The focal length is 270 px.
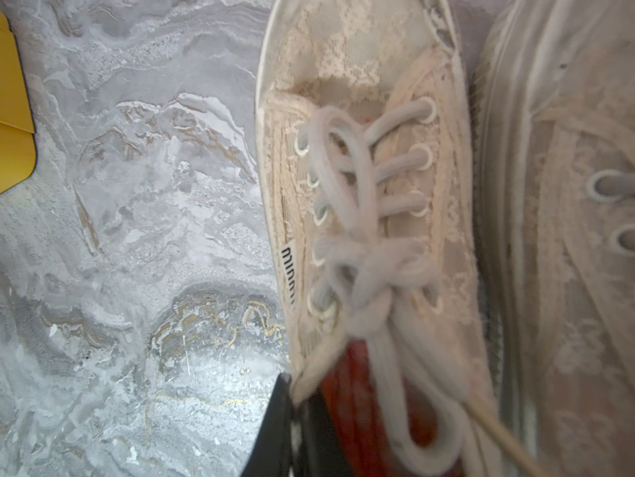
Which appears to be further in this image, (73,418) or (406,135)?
(73,418)

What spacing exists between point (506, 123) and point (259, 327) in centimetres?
15.9

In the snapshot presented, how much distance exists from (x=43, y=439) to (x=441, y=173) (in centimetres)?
36.4

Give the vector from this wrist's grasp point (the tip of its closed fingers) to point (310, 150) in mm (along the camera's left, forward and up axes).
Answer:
(-4, 0, 79)

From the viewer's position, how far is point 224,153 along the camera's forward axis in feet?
0.570

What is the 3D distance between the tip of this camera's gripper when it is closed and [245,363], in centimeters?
9.3

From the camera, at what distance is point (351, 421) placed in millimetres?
78

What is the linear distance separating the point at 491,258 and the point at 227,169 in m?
0.153

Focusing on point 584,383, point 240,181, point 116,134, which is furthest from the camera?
point 116,134

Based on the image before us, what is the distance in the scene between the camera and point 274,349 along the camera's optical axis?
169mm

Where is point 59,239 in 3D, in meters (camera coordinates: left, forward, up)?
(0.220, 0.209, -0.001)

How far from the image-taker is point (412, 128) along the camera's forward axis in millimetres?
102

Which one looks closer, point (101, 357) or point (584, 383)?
point (584, 383)

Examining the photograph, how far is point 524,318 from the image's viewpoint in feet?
0.336

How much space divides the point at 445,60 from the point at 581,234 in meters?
0.074

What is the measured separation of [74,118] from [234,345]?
216 millimetres

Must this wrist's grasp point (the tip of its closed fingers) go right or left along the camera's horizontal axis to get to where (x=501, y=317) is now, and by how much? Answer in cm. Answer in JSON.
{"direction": "right", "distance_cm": 8.0}

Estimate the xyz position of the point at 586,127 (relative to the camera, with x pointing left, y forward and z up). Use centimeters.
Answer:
(-8.7, 9.4, 3.4)

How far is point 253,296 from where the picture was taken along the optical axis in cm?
17.1

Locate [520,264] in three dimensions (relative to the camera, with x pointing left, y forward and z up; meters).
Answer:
(-0.074, 0.103, -0.009)

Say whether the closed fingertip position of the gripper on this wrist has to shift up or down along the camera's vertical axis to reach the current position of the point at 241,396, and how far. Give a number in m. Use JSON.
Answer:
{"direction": "down", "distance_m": 0.048}

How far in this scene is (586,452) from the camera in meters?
0.089

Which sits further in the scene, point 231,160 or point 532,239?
point 231,160

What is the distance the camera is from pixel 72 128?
0.203 meters

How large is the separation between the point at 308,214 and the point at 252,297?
89 millimetres

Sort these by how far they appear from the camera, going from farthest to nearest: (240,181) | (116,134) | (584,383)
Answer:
(116,134), (240,181), (584,383)

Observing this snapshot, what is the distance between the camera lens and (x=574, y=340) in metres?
0.093
